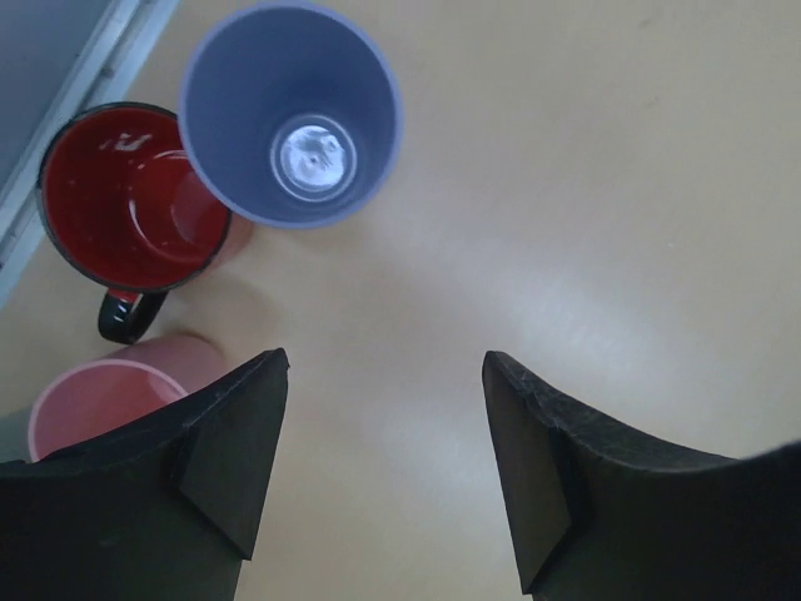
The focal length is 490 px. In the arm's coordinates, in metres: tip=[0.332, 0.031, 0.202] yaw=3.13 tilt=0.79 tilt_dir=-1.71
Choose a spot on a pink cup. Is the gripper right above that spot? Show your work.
Pink cup: pixel (107, 393)
Spot straight below the gripper: (360, 302)
Gap right in the image ≈ -0.144 m
Gap up in the image ≈ -0.044 m
Image right, in the arm's axes = (cos(yaw), sin(yaw)) = (cos(3.13), sin(3.13)) = (-1.000, 0.012)
Image up, in the arm's axes = (-sin(yaw), cos(yaw)) = (-0.012, -1.000)
Move = gap right × image right + gap up × image up = -0.144 × (-1.000, 0.012) + (-0.044) × (-0.012, -1.000) = (0.145, 0.042) m
Goal = tip + move = (0.332, 0.031) + (0.145, 0.042) = (0.477, 0.073) m
Length of the move = √(0.145² + 0.042²) = 0.151 m
Lined up (within 0.02 m)? 0.151 ≥ 0.02, so no
